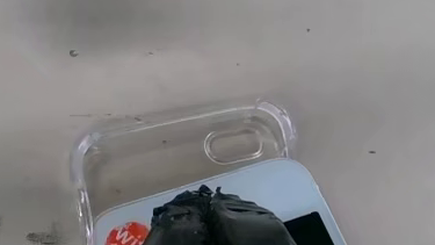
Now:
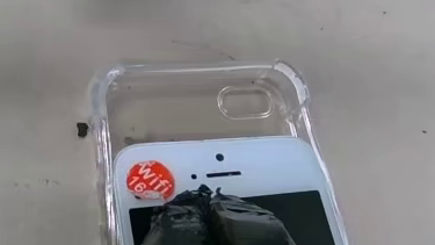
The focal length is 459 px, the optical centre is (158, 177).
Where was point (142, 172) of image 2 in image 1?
moved
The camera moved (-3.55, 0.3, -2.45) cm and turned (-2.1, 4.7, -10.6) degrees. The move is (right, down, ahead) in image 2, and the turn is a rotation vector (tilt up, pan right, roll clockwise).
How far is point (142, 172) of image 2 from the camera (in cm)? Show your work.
Match in image 1: it moved, so can't triangulate
Depth ≈ 11.1 cm
